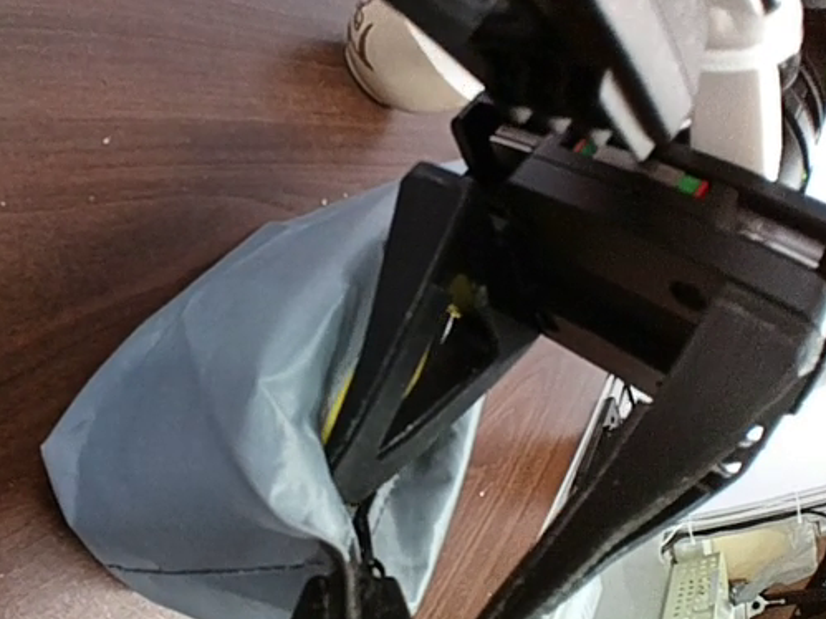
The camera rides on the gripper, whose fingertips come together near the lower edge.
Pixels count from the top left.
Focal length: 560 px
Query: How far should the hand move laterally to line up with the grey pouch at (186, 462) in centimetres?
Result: 3.4 left
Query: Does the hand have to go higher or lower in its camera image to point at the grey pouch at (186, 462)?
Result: up
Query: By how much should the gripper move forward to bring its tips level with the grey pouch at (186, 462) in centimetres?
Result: 2.4
